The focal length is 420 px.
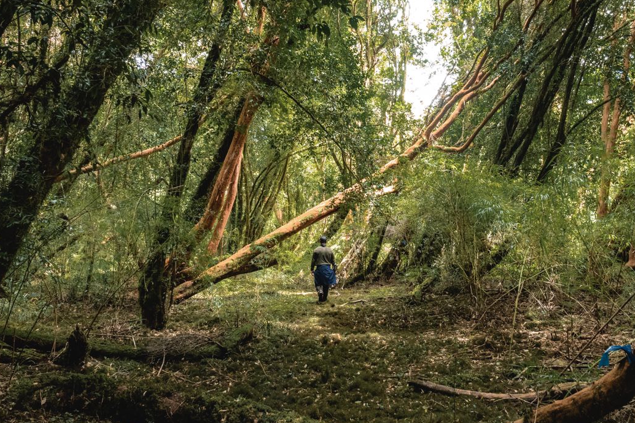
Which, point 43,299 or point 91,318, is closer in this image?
point 43,299

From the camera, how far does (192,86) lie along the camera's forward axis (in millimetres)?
5927

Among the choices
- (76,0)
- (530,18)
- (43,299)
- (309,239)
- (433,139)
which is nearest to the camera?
(76,0)

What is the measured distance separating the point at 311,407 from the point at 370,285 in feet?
22.4

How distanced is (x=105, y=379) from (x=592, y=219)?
5302mm

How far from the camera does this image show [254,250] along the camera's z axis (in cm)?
720

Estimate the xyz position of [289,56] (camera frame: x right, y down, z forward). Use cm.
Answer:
(-29, -169, 443)

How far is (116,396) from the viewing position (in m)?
3.60

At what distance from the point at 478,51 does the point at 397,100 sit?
98.7 inches

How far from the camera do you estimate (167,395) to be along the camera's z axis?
3615mm

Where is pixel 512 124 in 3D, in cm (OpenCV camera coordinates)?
(356, -158, 715)

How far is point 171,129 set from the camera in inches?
229

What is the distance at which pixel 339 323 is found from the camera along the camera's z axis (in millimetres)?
6928

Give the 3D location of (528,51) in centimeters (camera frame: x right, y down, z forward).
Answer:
(374, -283, 679)

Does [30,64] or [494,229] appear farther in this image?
[494,229]

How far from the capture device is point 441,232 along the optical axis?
650 cm

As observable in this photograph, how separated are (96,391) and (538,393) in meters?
3.30

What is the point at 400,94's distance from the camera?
12722 millimetres

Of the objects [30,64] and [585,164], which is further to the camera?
[585,164]

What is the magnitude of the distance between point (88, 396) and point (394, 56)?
12.1 metres

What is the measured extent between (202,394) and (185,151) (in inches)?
122

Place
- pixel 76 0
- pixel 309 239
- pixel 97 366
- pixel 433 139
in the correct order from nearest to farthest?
pixel 76 0, pixel 97 366, pixel 433 139, pixel 309 239

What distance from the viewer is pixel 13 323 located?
559 cm
